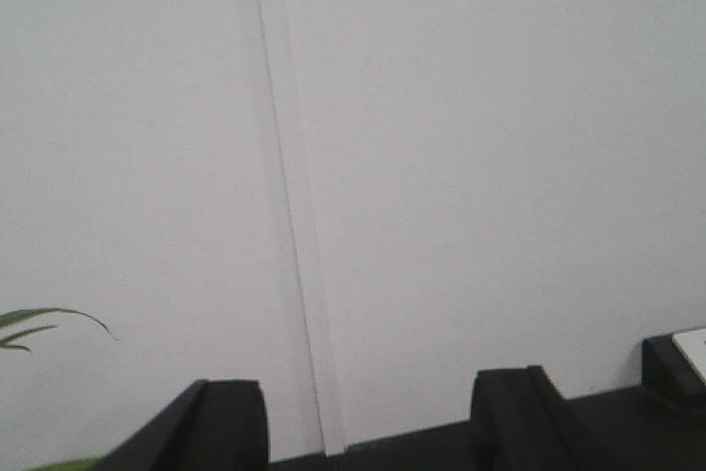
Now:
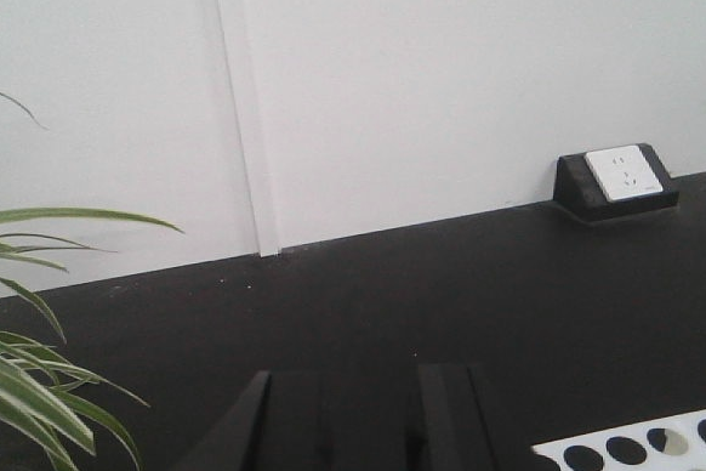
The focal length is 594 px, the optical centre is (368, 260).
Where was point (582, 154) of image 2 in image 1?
[669, 336]
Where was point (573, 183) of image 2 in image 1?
[663, 368]
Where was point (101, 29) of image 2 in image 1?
[180, 240]
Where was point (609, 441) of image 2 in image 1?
out of view
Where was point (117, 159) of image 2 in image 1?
[186, 360]
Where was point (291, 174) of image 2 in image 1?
[358, 367]
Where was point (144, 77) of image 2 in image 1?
[218, 280]
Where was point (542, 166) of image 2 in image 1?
[625, 351]
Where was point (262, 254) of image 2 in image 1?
[328, 453]
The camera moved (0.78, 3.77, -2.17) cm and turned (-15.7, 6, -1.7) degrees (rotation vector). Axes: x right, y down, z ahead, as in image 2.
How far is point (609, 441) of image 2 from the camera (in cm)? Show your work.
Match in image 1: out of view, so can't triangulate
Depth by eye ≈ 36.8 cm
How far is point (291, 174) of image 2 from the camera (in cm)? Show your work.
Match in image 1: (358, 367)
Lens distortion: small
Corrected for the turn = (358, 367) rotated by (15.7, -6, 1.7) degrees = (295, 202)
Disparity in y = 202 − 174 = 28 px
Pixels from centre = 202 − 260 = -58 px
Depth = (focal length × move down − pixels from centre × move ahead) ÷ disparity = (594 × 3.77 − (-58) × (-2.17)) ÷ 28 = (2239.38 − 125.86) ÷ 28 = 2113.52 ÷ 28 = 75.5 cm
